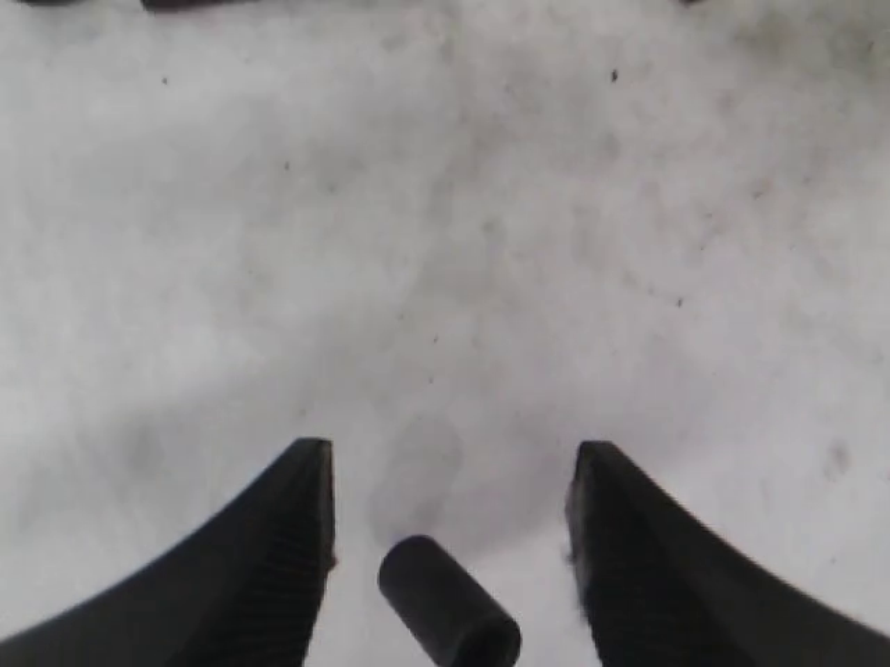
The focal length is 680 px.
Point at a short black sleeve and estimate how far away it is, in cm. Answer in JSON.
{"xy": [448, 620], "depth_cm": 14.5}
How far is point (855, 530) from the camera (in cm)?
21.0
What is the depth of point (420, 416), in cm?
17.6
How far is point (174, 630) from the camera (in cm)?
6.3
